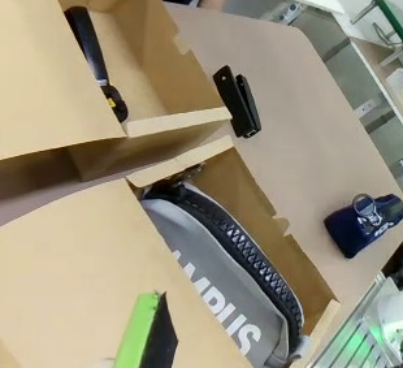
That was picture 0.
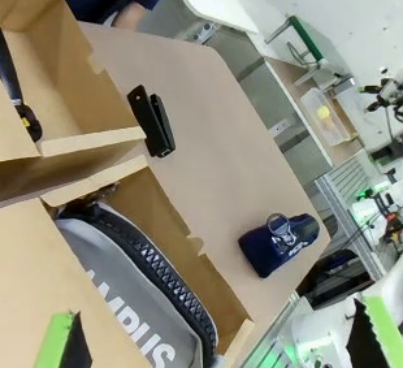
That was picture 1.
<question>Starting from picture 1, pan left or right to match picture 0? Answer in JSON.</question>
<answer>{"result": "left"}</answer>
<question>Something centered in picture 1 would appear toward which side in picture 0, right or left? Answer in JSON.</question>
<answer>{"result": "right"}</answer>
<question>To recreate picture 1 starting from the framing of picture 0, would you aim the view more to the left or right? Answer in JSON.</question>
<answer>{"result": "right"}</answer>
